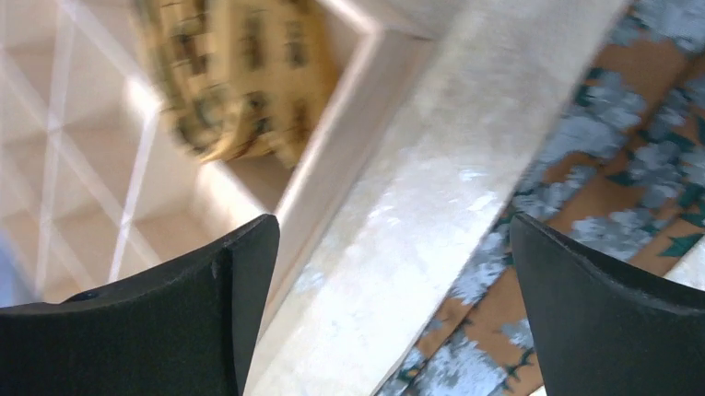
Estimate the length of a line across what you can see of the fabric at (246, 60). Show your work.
Real size ~ 8.7 cm
Edges: (143, 60), (333, 60)
Size in pixels = 333 - 143 = 190 px
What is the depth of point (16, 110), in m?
0.363
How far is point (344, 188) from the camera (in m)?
0.226
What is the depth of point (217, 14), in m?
0.156
